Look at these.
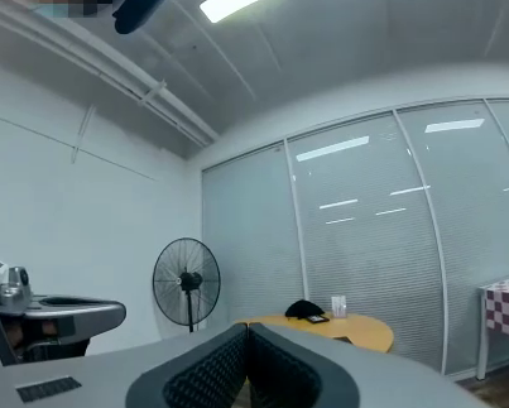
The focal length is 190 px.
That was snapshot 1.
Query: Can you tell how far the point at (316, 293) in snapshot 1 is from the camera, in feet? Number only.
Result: 4.6
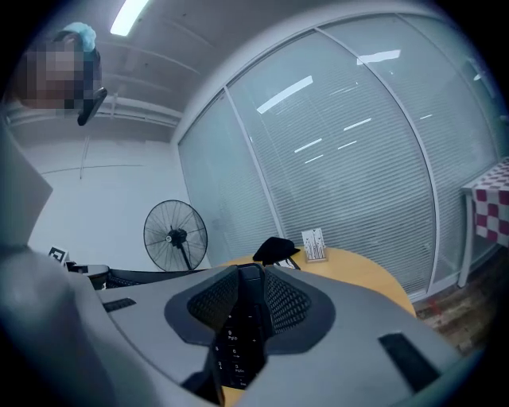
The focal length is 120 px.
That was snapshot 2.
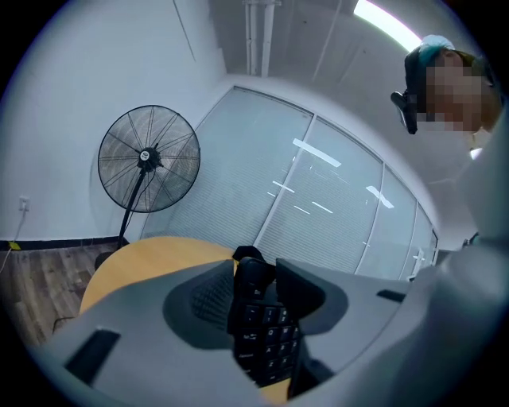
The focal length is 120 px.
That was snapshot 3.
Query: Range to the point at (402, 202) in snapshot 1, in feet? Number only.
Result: 4.3
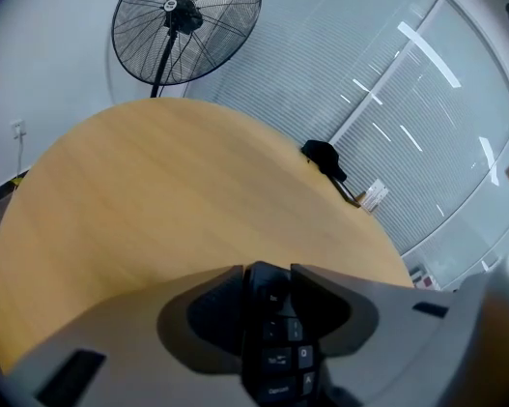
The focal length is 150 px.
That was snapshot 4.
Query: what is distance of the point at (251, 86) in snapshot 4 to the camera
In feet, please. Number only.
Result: 2.4
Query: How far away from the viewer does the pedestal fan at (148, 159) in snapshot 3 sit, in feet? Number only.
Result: 2.1
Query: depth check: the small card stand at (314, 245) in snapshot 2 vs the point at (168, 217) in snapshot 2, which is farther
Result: point at (168, 217) in snapshot 2
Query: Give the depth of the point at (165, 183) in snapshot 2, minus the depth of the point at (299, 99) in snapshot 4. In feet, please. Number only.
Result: 2.5
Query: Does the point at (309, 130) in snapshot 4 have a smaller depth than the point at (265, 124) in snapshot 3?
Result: Yes
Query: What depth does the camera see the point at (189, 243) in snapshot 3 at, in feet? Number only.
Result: 1.9
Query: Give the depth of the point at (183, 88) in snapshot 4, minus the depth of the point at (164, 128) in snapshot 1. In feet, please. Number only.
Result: -4.7
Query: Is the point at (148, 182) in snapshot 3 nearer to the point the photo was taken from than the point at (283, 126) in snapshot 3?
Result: Yes
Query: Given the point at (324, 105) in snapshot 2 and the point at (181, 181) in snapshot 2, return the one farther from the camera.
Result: point at (181, 181) in snapshot 2
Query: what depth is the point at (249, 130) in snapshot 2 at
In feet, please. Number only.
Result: 2.9
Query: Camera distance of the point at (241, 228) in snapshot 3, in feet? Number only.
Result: 3.2
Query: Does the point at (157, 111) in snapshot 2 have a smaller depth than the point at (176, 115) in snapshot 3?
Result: No
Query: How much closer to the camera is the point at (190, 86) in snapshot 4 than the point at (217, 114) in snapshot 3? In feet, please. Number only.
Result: 0.8
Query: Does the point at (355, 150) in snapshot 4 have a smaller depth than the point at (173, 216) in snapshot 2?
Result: Yes
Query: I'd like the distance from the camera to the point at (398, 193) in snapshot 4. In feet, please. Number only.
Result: 2.2
